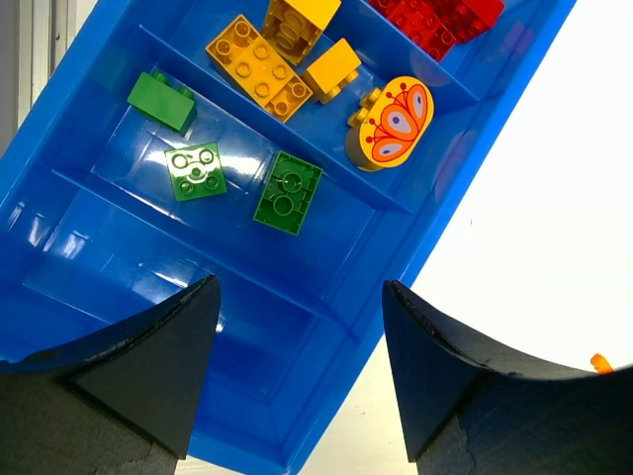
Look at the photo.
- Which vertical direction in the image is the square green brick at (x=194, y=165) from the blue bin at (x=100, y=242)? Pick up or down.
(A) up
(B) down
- (A) up
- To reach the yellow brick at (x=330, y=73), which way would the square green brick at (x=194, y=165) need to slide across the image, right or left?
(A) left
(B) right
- (B) right
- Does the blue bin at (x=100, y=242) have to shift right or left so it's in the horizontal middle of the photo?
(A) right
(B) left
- (A) right
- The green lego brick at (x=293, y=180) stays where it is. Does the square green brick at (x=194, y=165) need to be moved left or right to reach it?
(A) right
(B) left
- (A) right
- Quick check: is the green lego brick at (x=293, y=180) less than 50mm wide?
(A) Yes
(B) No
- (A) Yes
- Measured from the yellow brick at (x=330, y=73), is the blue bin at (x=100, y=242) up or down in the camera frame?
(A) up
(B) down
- (B) down
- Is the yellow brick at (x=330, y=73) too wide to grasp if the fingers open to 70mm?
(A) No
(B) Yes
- (A) No
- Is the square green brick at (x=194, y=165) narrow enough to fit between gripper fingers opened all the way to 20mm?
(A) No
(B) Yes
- (A) No
